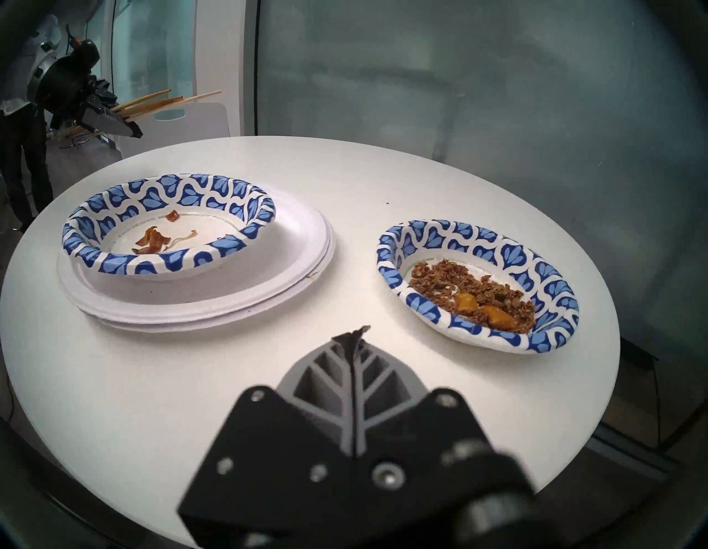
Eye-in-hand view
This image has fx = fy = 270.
Along the viewing direction, how far away is the point at (274, 120) (inches)? 46.3
distance from the point at (274, 120) to the point at (371, 501) (inches)? 54.5
Checking: how far is the point at (317, 166) from my camera right now (inches)? 21.8
In this photo, does the point at (164, 172) lie less than 13 inches from the point the shot was taken from? Write 1 for yes and 0 for no. 0
Which is farther from the spot the photo was taken from, the point at (550, 39) or the point at (236, 228)? point at (550, 39)
Estimate depth: the point at (371, 501). Measure in inches. 1.7
Estimate the distance between the camera and the point at (489, 463). Measure in inches. 2.0
